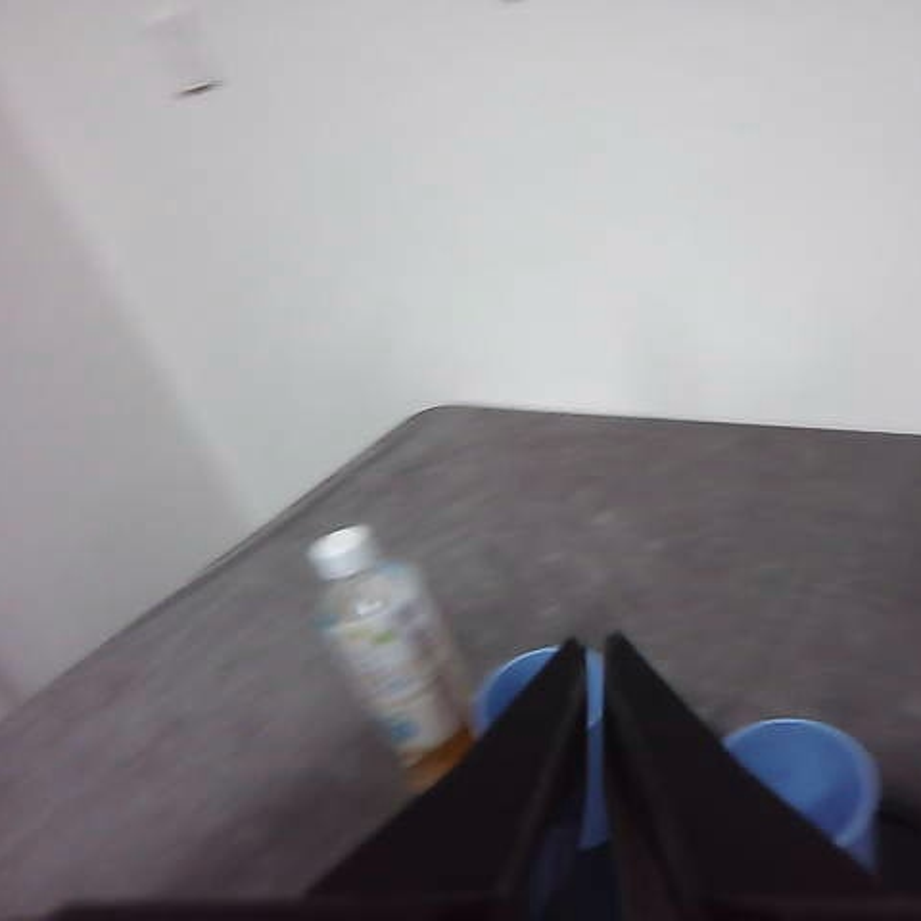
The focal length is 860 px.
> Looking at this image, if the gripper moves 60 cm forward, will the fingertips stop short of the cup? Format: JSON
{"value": false}
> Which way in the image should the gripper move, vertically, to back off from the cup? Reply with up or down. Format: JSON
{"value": "up"}
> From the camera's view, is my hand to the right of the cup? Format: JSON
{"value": false}
